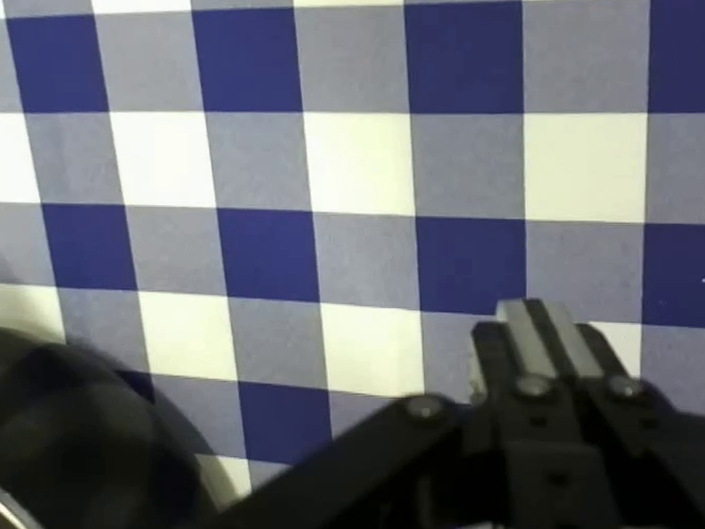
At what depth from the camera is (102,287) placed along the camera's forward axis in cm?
36.2

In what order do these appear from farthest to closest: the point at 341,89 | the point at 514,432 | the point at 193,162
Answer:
1. the point at 193,162
2. the point at 341,89
3. the point at 514,432

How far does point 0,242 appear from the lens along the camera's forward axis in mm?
372

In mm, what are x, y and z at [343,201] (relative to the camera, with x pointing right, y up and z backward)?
(-4, 26, -314)

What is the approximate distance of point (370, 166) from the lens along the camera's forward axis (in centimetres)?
30.7

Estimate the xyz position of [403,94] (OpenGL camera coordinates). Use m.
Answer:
(0.020, 0.066, -0.295)

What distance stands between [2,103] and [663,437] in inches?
12.91

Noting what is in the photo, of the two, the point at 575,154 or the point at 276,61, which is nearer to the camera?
the point at 575,154

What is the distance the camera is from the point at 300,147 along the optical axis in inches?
12.35

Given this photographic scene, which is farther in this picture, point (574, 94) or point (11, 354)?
point (11, 354)

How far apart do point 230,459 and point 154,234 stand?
0.113m

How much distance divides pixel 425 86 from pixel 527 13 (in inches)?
1.80

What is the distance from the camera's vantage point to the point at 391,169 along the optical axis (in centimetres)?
30.4

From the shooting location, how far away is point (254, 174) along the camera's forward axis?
1.059 ft

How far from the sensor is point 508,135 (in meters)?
0.287

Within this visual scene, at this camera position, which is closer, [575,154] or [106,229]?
[575,154]

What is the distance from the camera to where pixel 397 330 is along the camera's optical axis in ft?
1.058

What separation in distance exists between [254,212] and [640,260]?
158 mm

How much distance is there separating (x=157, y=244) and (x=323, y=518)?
0.268m

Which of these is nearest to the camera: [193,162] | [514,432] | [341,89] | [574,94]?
[514,432]

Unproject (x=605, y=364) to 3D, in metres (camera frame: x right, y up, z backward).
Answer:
(0.047, -0.019, -0.140)

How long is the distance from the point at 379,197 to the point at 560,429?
202mm

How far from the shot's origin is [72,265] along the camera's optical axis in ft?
1.191
